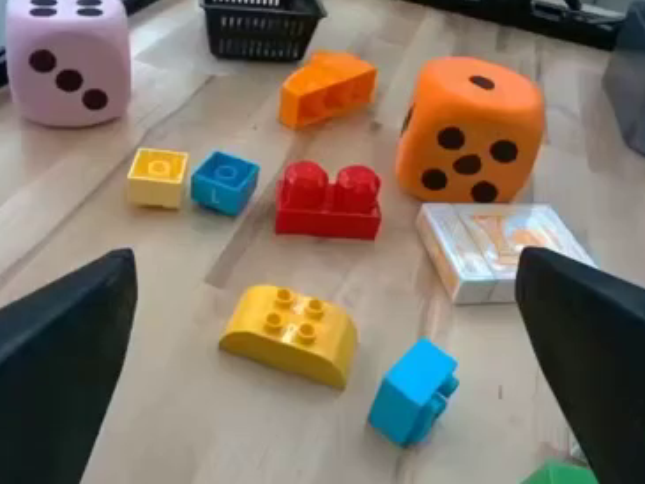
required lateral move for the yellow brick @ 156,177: left
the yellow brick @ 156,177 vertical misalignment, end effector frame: down: 0.07 meters
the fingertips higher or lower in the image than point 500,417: higher
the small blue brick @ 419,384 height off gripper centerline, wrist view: down: 0.11 meters
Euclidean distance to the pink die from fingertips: 0.32 meters
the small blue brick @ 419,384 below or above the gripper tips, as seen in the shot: below
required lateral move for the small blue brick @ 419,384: right
